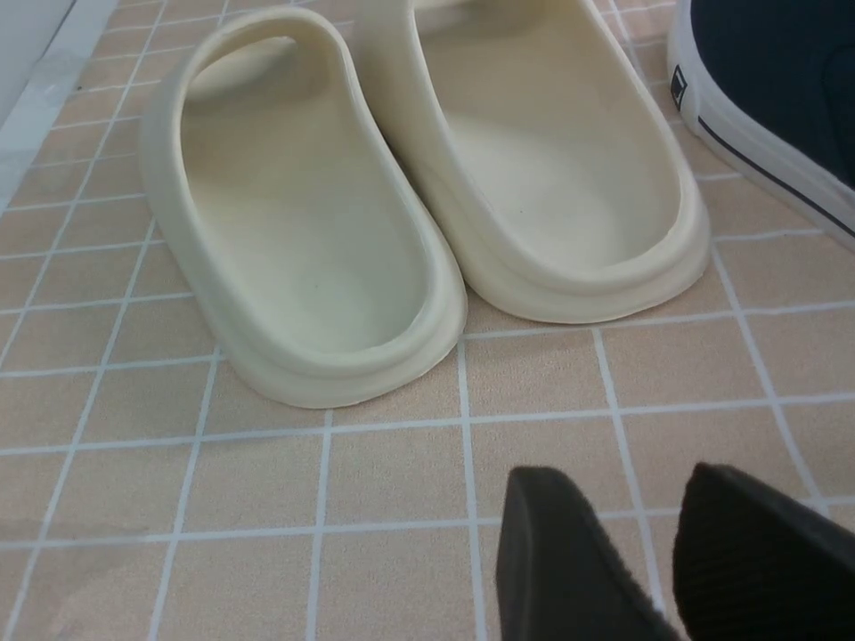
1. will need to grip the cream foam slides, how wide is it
104mm
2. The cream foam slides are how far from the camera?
375mm
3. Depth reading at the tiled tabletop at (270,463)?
304mm
